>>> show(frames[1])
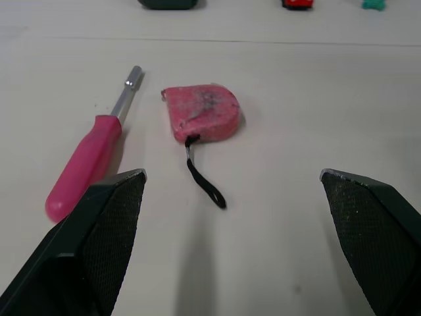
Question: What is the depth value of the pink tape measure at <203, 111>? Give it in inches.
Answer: 7.9 inches

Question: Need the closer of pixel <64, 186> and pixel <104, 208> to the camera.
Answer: pixel <104, 208>

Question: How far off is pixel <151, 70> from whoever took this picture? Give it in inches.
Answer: 10.9 inches

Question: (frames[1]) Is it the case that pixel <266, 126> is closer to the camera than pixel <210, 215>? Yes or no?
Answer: no

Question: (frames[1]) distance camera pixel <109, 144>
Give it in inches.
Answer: 7.1 inches

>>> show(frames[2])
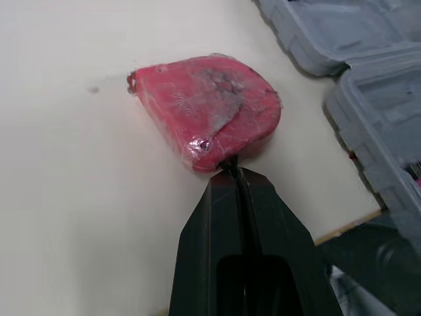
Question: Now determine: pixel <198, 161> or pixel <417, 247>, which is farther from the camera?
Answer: pixel <417, 247>

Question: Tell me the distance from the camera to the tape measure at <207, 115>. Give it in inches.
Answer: 4.0 inches

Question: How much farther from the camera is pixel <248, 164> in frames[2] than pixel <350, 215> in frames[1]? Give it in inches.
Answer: 1.5 inches

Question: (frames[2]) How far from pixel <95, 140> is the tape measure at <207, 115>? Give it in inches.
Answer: 2.0 inches

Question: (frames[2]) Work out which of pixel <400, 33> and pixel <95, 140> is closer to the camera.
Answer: pixel <95, 140>

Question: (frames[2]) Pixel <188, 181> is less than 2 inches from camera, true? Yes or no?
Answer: no

